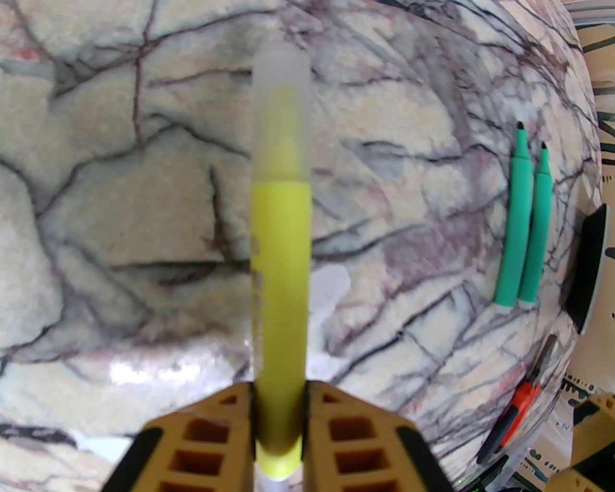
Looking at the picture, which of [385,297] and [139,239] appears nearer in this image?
[139,239]

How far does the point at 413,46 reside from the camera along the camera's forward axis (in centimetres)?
12.1

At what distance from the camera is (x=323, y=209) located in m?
0.119

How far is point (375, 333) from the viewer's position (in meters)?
0.137

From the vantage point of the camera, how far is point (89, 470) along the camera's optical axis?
10.3 centimetres

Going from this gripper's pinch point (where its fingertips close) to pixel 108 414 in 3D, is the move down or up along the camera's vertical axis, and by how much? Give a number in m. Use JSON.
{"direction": "down", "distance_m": 0.029}

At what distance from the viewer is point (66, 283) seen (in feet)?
0.303

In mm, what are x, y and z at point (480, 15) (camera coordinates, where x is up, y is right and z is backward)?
(146, 133, -135)

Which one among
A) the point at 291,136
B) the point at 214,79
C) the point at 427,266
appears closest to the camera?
the point at 291,136

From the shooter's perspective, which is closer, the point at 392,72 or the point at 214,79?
the point at 214,79

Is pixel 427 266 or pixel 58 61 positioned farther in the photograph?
pixel 427 266

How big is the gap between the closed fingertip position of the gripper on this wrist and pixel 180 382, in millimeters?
40

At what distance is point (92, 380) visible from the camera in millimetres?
100

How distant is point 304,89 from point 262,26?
1.90 inches

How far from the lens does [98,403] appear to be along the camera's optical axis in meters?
0.102

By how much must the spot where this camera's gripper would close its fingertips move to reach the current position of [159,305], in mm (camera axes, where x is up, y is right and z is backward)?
(21, -36, -13)

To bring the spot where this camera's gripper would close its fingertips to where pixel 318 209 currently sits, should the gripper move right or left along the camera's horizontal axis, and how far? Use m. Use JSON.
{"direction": "right", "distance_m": 0.020}

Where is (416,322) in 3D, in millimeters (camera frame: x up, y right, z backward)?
(-43, 69, -146)

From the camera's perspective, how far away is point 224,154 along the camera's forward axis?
0.104m

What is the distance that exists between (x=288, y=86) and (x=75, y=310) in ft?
0.330

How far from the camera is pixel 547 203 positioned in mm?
161

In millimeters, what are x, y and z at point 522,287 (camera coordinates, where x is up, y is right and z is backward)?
(-37, 175, -174)

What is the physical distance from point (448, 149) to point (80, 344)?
0.593ft

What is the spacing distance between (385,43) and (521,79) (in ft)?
0.454

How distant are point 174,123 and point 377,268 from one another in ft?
0.321

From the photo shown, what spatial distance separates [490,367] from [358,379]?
5.40 inches

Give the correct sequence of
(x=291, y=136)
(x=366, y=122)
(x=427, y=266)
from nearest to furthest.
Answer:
(x=291, y=136) → (x=366, y=122) → (x=427, y=266)
